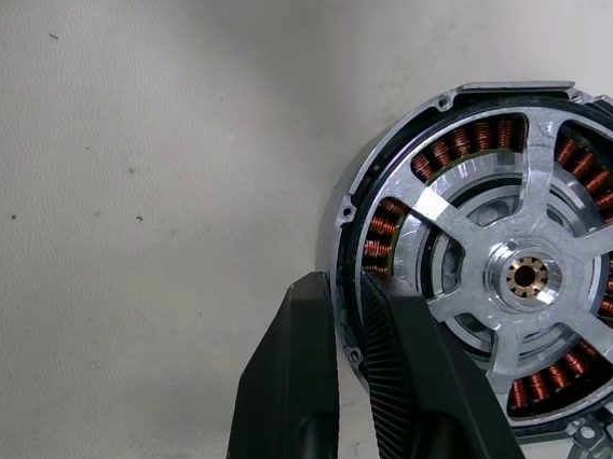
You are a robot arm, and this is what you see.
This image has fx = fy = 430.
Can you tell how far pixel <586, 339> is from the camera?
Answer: I'd say 10.9 cm.
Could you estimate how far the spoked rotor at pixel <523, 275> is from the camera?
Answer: I'd say 10.9 cm.
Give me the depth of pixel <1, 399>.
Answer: 10.7 cm, roughly.
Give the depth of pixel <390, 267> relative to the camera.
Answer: Roughly 11.0 cm from the viewpoint.
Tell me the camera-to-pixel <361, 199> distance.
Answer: 10.9 cm, roughly.
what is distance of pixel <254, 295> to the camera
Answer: 12.1 cm.
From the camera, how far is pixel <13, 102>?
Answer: Depth: 11.1 cm.
